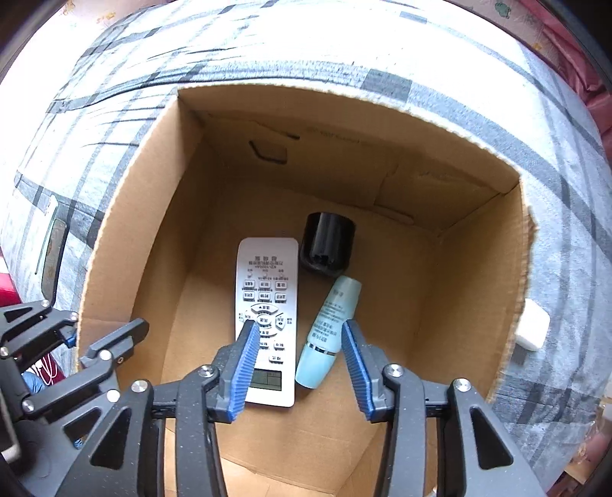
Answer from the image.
Estimate the distance from the camera to the black cylinder. Tell me briefly.

About 16.2 cm.

Estimate the distance from the camera to the light blue tube. Tell me briefly.

About 16.1 cm.

Estimate the distance from the camera to the white remote. Tell me briefly.

About 16.8 cm.

Estimate the distance from the camera to the cardboard box. Tell me briefly.

About 11.5 cm.

I'm curious how wide the black cylinder is. Tell me briefly.

Approximately 3.7 cm.

